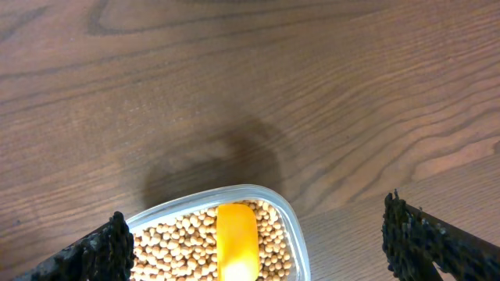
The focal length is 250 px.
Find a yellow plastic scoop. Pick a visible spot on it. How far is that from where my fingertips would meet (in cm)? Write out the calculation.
Where the fingertips would meet: pixel (247, 232), depth ≈ 9.5 cm
Yellow plastic scoop: pixel (238, 260), depth ≈ 18.2 cm
Forward = object depth − fingertip depth = 18.2 − 9.5 = 8.7 cm
Right of the fingertips ≈ -0.6 cm
Down from the fingertips ≈ 5.3 cm
Straight-line distance = √(forward² + right² + down²) = √(8.7² + (-0.6)² + 5.3²) = 10.2 cm
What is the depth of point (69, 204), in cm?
26.0
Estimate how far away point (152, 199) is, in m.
0.267
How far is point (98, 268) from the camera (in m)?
0.077
